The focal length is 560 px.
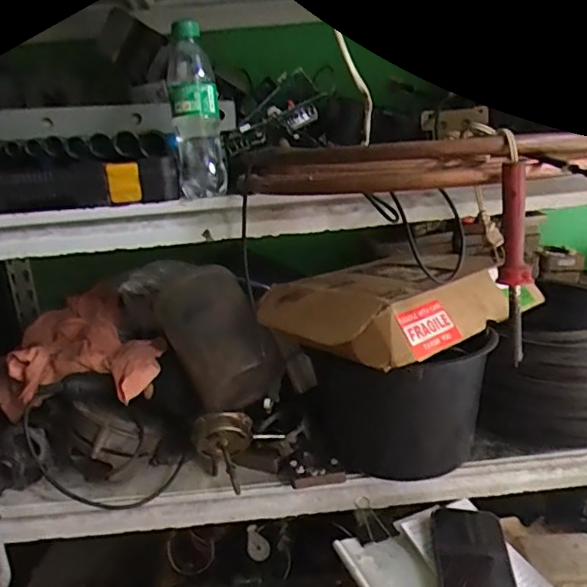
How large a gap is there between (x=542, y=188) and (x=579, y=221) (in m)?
0.535

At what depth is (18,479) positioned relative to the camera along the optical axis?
771mm

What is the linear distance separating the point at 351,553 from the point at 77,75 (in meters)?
0.775

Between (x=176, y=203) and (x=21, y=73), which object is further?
(x=21, y=73)

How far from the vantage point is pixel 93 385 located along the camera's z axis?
0.762 meters

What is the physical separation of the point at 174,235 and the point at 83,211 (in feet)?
0.346

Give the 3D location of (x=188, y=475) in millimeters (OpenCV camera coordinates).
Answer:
(-148, 257, 790)

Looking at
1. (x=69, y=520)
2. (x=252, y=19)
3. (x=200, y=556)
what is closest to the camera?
(x=69, y=520)

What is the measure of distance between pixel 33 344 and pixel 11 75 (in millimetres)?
377

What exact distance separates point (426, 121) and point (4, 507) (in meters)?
0.762

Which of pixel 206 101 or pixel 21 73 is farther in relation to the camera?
pixel 21 73

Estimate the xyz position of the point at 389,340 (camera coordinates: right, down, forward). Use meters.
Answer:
(0.103, 0.050, 0.596)

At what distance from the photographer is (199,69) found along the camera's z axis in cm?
61.0

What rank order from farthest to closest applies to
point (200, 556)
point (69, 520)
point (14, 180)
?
point (200, 556) → point (69, 520) → point (14, 180)

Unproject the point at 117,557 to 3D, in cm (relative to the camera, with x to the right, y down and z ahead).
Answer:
(-30.6, 45.8, 97.1)

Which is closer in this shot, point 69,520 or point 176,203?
point 176,203

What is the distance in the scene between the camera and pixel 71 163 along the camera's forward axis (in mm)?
631

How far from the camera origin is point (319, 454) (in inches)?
32.63

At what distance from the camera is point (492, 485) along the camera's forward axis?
29.91 inches

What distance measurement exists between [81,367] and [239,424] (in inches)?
10.02

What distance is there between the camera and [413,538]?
650mm

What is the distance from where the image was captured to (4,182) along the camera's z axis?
2.033ft

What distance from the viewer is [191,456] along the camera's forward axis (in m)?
0.800
